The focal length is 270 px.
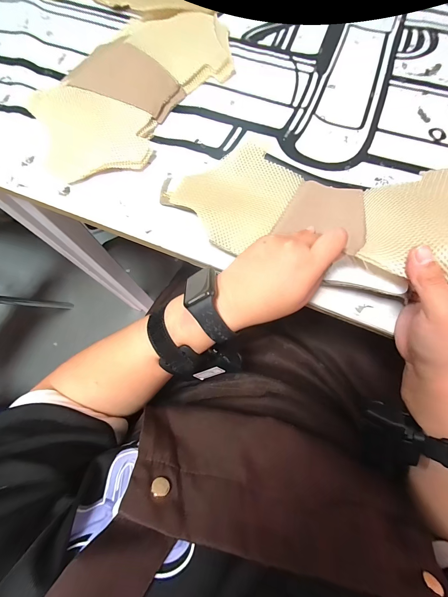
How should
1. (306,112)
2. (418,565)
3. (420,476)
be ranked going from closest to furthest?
(418,565) < (420,476) < (306,112)

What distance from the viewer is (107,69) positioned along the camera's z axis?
1.202ft

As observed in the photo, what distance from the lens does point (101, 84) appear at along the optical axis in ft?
1.142

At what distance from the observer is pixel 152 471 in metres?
0.190

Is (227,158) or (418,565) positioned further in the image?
(227,158)

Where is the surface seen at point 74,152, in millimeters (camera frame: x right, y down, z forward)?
(-185, -180, 334)

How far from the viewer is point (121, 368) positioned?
25.3cm

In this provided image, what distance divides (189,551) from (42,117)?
0.465m

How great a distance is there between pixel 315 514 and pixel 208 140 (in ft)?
1.307

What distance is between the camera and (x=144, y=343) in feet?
0.818

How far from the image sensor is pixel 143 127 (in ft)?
1.118

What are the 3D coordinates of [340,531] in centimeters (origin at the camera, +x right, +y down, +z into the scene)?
(8.1, 16.2, 18.8)

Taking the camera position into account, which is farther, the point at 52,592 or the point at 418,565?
the point at 418,565

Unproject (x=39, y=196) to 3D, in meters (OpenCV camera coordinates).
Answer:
(-0.225, -0.125, 0.330)

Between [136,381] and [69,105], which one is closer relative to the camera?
[136,381]

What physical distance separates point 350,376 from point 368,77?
425 mm

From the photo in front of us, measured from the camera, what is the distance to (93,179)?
334 millimetres

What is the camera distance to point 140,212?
31.7 centimetres

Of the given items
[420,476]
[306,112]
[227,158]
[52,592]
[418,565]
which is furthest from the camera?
[306,112]

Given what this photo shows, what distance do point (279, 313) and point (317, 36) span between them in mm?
458

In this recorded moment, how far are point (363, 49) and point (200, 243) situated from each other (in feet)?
1.310

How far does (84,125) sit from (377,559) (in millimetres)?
499

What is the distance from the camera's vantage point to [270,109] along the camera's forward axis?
363 millimetres
